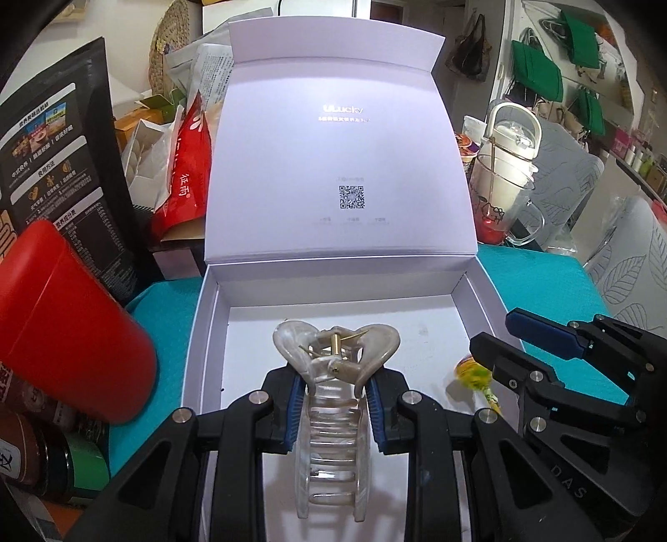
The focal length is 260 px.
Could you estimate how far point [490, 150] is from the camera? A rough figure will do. 28 cm
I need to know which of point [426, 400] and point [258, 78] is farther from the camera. point [258, 78]
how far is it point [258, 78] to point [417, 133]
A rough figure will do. 16 cm
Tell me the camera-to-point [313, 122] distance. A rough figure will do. 19 cm
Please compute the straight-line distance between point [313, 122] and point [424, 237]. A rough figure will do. 13 cm
